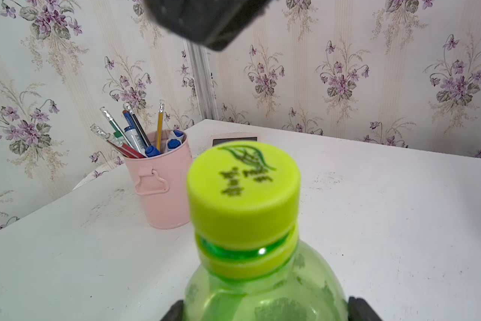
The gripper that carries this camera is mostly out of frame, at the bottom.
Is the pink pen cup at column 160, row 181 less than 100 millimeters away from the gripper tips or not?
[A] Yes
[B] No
B
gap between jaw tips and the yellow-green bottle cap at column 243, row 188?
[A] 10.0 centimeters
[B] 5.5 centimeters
B
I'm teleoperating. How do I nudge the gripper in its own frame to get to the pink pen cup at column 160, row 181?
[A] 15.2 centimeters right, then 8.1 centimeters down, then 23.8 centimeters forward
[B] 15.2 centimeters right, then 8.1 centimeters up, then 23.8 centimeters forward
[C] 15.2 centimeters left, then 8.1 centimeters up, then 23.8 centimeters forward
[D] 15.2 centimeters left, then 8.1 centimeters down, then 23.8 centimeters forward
D
